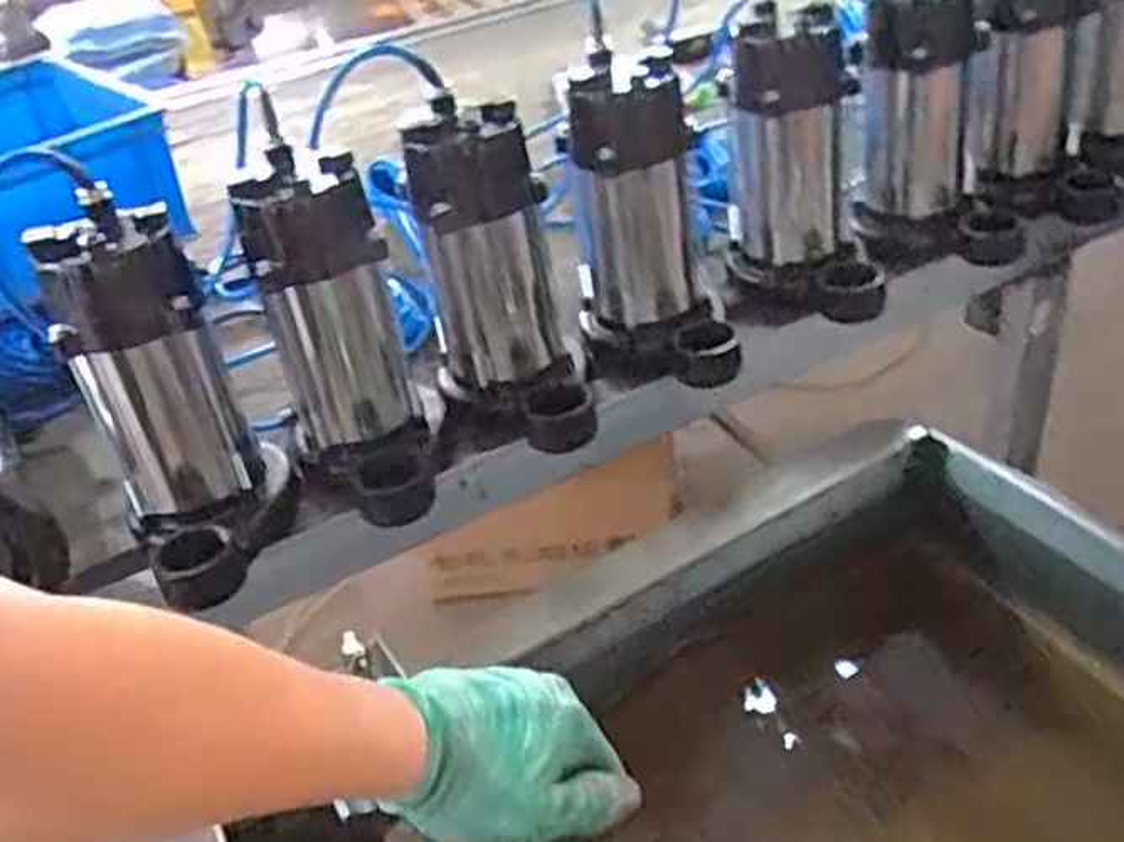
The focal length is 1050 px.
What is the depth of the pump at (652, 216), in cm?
82.2
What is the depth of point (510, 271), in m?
0.727
